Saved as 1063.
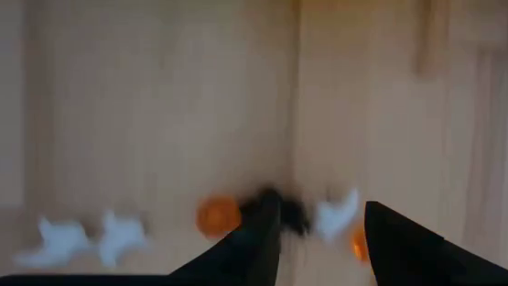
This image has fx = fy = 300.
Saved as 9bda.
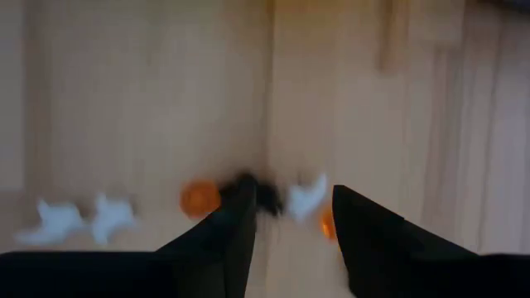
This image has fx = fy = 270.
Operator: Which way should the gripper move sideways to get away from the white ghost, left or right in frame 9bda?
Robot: Right
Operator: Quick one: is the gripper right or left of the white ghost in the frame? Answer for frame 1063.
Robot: Right
